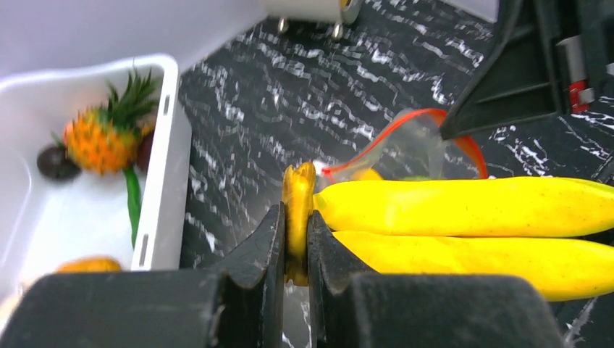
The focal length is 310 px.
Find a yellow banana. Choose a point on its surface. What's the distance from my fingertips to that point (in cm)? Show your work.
Where the fingertips would meet: at (297, 216), depth ≈ 14.9 cm
Yellow banana: at (520, 206), depth ≈ 15.3 cm
Ahead = object depth − fingertip depth = 15.3 − 14.9 = 0.4 cm
Right of the fingertips ≈ 11.1 cm
Down from the fingertips ≈ -0.4 cm
Distance = √(ahead² + right² + down²) = √(0.4² + 11.1² + (-0.4)²) = 11.1 cm
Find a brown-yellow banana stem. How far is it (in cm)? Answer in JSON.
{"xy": [299, 179], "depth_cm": 13.9}
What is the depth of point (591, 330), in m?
0.384
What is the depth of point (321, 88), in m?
0.616
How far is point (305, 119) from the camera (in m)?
0.584
